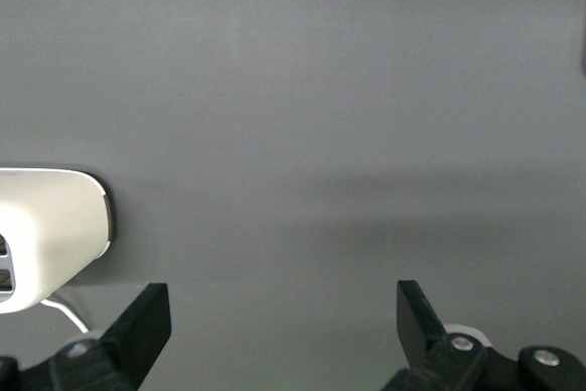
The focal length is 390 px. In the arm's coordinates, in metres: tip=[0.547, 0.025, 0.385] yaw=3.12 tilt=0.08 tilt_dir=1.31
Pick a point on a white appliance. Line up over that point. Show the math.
White appliance: pixel (38, 235)
Going straight down, the gripper lands at: (307, 157)
Offset right in the picture ≈ -0.288 m
Offset up in the picture ≈ -0.056 m
Picture right, in the arm's axes = (cos(yaw), sin(yaw)) = (cos(3.12), sin(3.12)) = (-1.000, 0.022)
Picture up, in the arm's axes = (-sin(yaw), cos(yaw)) = (-0.022, -1.000)
Move = offset right × picture right + offset up × picture up = -0.288 × (-1.000, 0.022) + (-0.056) × (-0.022, -1.000) = (0.289, 0.050) m
New position = tip + move = (0.547, 0.025) + (0.289, 0.050) = (0.836, 0.075) m
Length of the move = √(0.289² + 0.050²) = 0.293 m
Lined up to begin with (within 0.02 m)? 0.293 ≥ 0.02, so no
